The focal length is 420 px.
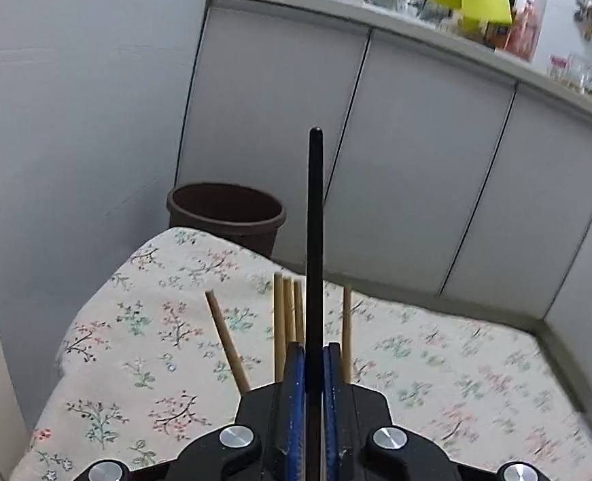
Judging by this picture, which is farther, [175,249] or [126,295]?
[175,249]

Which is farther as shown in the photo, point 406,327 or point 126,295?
point 406,327

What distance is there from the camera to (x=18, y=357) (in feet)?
1.53

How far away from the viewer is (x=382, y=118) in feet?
3.21

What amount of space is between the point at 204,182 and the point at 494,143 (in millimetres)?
736

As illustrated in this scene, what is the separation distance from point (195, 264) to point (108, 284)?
0.12 metres

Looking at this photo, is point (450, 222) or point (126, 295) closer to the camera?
point (126, 295)

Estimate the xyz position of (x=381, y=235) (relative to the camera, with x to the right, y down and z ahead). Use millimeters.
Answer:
(228, -13, 1107)

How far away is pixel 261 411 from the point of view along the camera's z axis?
0.304ft

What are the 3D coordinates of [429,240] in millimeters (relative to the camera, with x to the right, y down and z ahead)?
(362, -1, 1104)

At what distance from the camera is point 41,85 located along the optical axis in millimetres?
409

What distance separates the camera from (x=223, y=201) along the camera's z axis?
0.98 m

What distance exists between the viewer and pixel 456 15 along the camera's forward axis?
129.1 cm

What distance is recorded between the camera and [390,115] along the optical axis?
0.97m

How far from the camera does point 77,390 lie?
0.30 m

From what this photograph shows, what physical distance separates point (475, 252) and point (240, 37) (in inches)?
33.42

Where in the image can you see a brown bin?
(226, 213)

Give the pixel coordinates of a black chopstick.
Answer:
(315, 230)

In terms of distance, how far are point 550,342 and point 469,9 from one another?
3.490 ft
